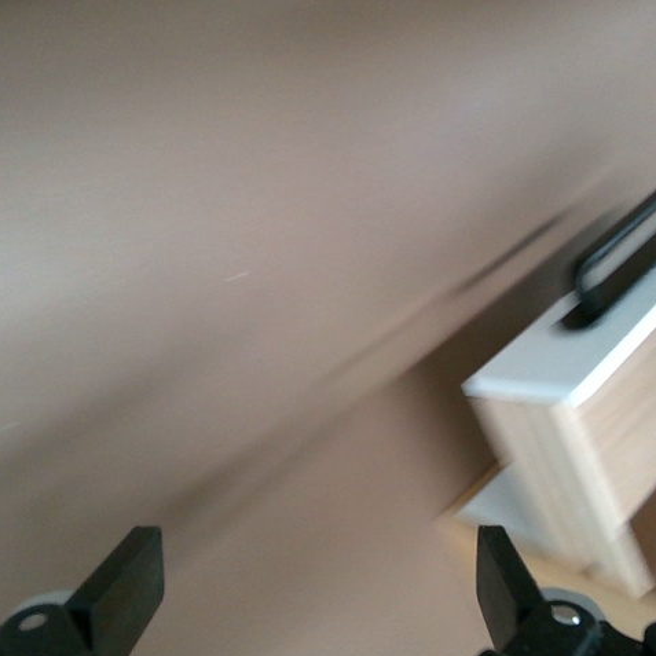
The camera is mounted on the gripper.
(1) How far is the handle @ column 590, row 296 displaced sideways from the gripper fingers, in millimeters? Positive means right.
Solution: 162
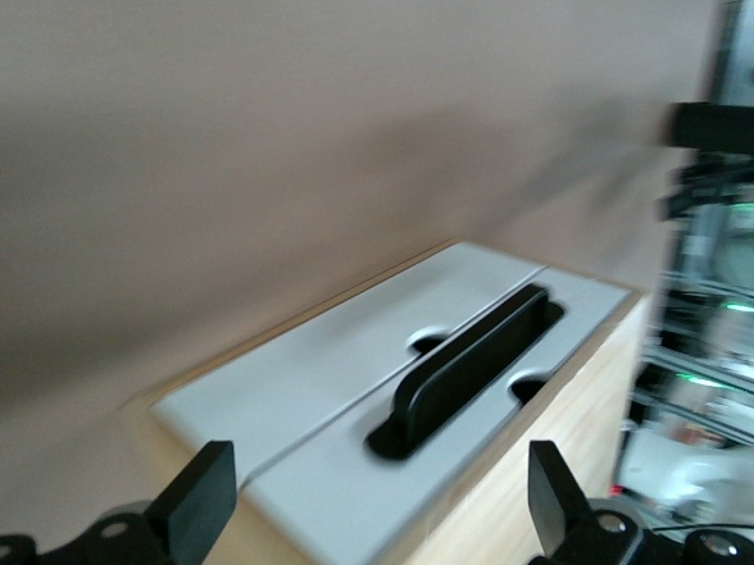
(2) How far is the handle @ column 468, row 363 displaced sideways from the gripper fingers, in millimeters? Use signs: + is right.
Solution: 44
